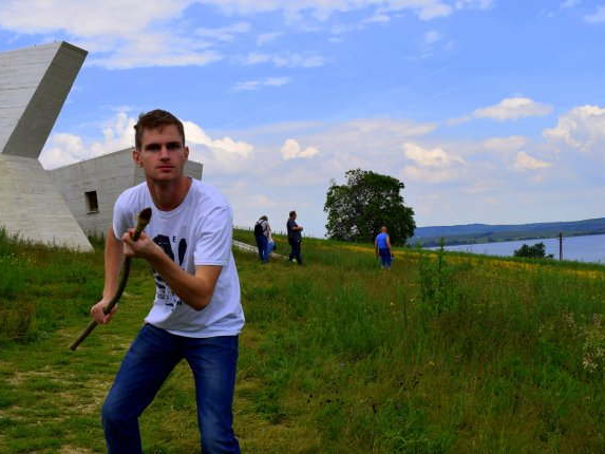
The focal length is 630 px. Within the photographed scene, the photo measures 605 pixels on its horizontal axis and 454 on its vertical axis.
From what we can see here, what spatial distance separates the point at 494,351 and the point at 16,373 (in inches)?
212

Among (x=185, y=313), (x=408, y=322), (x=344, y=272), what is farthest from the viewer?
(x=344, y=272)

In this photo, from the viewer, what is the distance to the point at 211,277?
297cm

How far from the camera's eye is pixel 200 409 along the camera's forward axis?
3.09 metres

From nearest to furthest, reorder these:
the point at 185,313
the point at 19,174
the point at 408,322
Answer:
the point at 185,313, the point at 408,322, the point at 19,174

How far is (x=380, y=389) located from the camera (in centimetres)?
586

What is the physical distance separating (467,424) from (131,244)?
12.2ft

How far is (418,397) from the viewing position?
223 inches

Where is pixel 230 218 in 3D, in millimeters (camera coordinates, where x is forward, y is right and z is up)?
(3240, -373, 46)

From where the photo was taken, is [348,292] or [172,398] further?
[348,292]

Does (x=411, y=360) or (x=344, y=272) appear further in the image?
(x=344, y=272)

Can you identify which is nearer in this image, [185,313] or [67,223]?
[185,313]

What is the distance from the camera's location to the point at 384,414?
5.23 metres

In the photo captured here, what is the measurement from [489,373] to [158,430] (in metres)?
3.36

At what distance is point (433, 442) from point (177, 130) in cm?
310

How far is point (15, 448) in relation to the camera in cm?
478

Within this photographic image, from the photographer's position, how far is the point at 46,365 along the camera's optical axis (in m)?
7.42

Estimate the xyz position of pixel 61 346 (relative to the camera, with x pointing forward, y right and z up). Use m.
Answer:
(8.30, -3.24, -1.61)

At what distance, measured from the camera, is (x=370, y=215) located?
54.8m

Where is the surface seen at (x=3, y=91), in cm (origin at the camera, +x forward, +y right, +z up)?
(1995, -970, 440)

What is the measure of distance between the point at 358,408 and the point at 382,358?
1.41 meters

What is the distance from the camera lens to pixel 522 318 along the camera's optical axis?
8.11 m

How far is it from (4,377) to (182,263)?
464cm
